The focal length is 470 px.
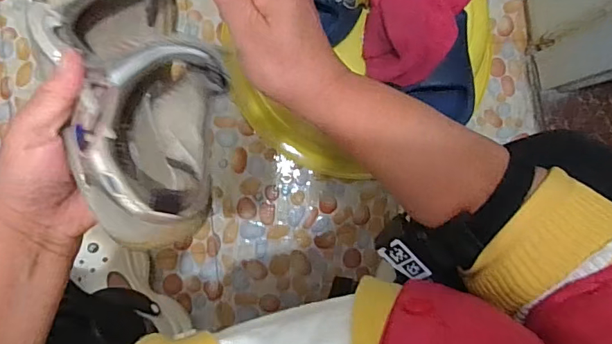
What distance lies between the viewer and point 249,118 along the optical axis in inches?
31.47

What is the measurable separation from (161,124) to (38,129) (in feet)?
0.231

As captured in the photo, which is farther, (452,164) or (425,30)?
(425,30)

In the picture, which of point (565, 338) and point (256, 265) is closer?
point (565, 338)

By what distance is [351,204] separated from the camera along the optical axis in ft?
2.622

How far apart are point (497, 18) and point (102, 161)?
0.746 meters

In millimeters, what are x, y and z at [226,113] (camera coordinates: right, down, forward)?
(-133, -100, 802)

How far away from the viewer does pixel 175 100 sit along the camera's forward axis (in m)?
0.287

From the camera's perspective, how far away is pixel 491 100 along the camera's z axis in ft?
2.625

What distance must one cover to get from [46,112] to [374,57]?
0.403 metres

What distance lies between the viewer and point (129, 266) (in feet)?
2.395

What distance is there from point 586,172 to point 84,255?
27.79 inches

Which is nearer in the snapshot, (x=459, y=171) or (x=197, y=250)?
(x=459, y=171)

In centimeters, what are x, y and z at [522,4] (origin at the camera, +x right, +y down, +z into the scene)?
(37.9, -29.3, 78.4)

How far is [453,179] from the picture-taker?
0.288 metres

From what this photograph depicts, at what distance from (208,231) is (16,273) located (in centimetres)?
49.2

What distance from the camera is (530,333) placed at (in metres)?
0.247

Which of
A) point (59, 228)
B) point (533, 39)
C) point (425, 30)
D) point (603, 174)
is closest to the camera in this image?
point (59, 228)

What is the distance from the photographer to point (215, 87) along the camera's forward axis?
0.272 meters

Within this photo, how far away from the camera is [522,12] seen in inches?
31.00

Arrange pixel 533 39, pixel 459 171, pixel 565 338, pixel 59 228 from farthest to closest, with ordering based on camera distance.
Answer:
pixel 533 39, pixel 59 228, pixel 459 171, pixel 565 338

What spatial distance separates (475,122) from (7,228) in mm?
706

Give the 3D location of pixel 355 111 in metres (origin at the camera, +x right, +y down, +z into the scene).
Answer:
(0.032, -0.039, 0.296)
